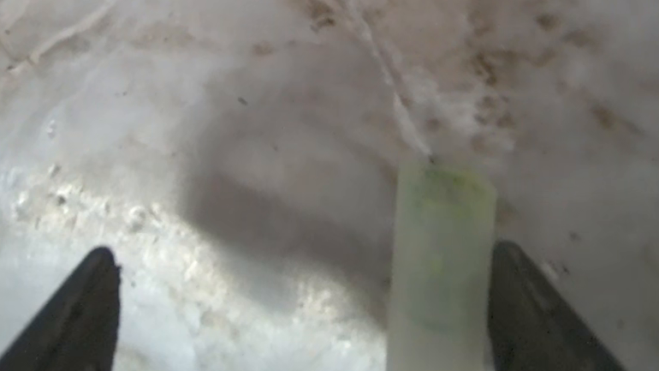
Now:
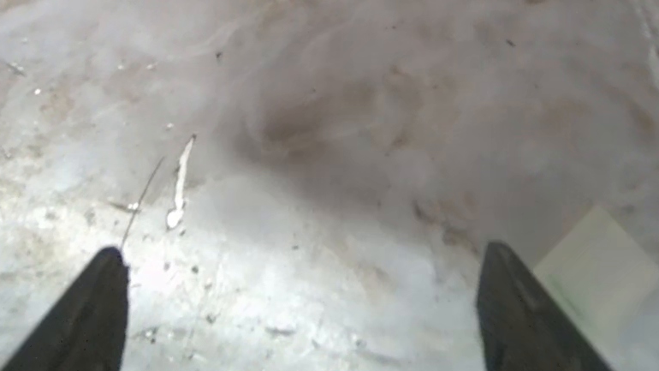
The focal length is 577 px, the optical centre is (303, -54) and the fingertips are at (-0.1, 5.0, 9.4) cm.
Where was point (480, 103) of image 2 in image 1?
[220, 170]
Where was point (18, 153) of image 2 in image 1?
out of view
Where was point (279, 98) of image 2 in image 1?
[25, 176]
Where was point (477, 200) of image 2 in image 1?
[228, 277]
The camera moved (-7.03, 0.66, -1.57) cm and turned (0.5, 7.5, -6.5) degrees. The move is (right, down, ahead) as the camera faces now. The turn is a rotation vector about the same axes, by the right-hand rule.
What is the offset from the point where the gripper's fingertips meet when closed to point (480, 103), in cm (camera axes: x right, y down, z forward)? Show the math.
Same point in image 1: (220, 170)
Lens distortion: small
Without the rotation = (220, 170) rotated by (-0.5, -7.5, 6.5) degrees = (114, 167)
Shift in x = 114 - 480 = -366 px
Pixels from centre = 114 - 303 = -189 px
Depth = (focal length * move right - pixels from centre * move ahead) / shift = (577 * (-7.03) - (-189) * (-1.57)) / (-366) = (-4056.31 - 296.73) / (-366) = -4353.04 / (-366) = 11.9 cm
Right of the camera ~ 3.7 cm
Down from the camera ~ 3.0 cm
From the fingertips = (right, down, depth) - fingertips = (3.7, 3.0, 11.9) - (-0.1, 5.0, 9.4) = (3.8, -2.0, 2.5) cm
Is that point where the fingertips would close? no
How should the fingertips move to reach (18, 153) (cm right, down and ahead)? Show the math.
Same point in image 1: out of view, so can't triangulate
Depth ~ 12.9 cm
Right of the camera ~ -6.4 cm
Down from the camera ~ 4.3 cm
From the fingertips = (right, down, depth) - fingertips = (-6.4, 4.3, 12.9) - (-0.1, 5.0, 9.4) = (-6.3, -0.7, 3.5) cm
Is that point where the fingertips would close? no
